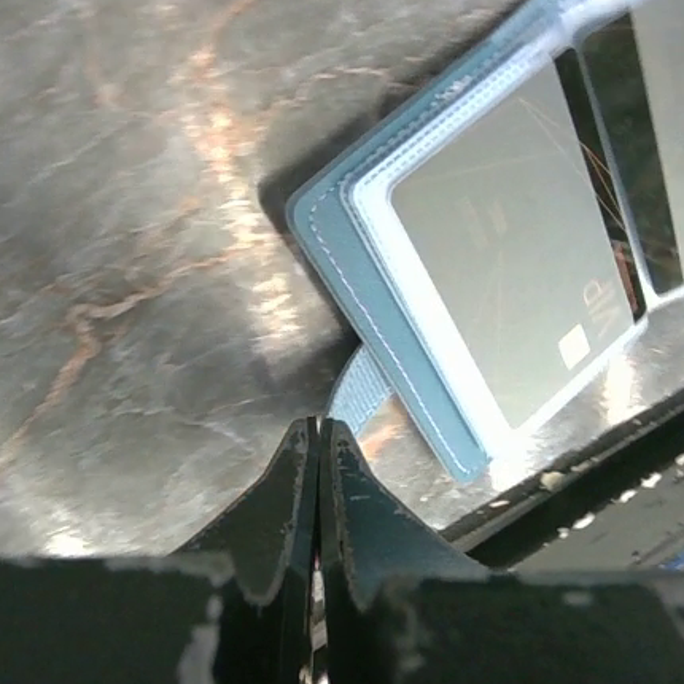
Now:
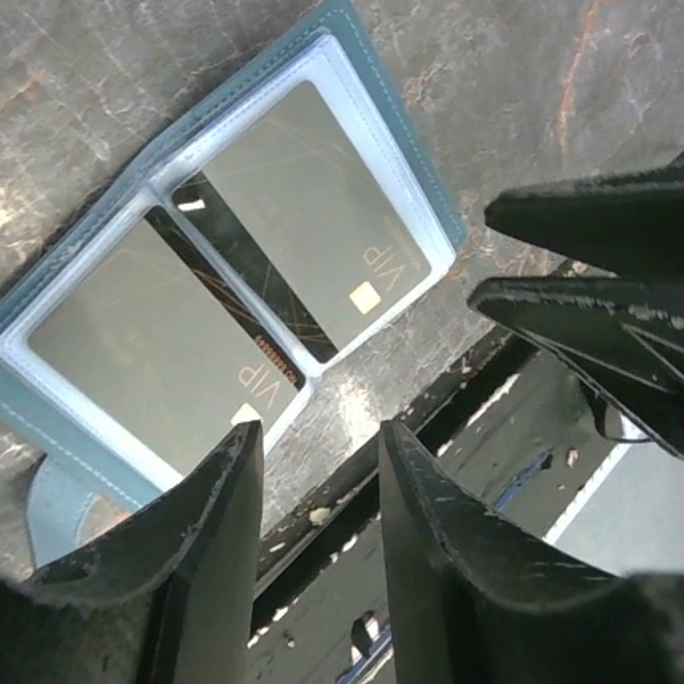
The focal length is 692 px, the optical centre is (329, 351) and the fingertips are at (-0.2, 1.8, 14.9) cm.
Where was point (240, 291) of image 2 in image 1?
[614, 183]
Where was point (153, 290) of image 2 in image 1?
[535, 159]
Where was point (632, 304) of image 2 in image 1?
out of view
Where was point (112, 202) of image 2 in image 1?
[513, 34]
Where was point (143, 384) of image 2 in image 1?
[490, 277]
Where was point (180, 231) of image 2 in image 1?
[584, 89]
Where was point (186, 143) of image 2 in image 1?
out of view
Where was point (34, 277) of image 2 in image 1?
[410, 113]
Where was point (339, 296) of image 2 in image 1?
out of view
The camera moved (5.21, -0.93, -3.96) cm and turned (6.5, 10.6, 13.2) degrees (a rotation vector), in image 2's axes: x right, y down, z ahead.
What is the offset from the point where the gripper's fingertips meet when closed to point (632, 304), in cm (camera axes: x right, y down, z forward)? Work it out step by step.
Match in image 1: out of view, so can't triangulate
Estimated depth ≈ 15.8 cm
Right of the camera = (x − centre x) × depth / focal length = (632 − 329) × 15.8 / 692 = 6.9 cm
Down from the camera = (y − centre y) × depth / focal length = (304 − 351) × 15.8 / 692 = -1.1 cm
From the fingertips = (right, down, depth) − fingertips = (6.9, -1.1, 15.8) − (-0.2, 1.8, 14.9) = (7.1, -2.9, 0.9) cm
Between the fingers? no
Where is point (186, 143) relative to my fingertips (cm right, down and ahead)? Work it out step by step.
Match in image 1: out of view, so can't triangulate
Estimated depth ≈ 19.9 cm
Right of the camera = (x − centre x) × depth / focal length = (186 − 329) × 19.9 / 692 = -4.1 cm
Down from the camera = (y − centre y) × depth / focal length = (143 − 351) × 19.9 / 692 = -6.0 cm
From the fingertips = (right, down, depth) − fingertips = (-4.1, -6.0, 19.9) − (-0.2, 1.8, 14.9) = (-3.9, -7.8, 5.0) cm
Between the fingers? no
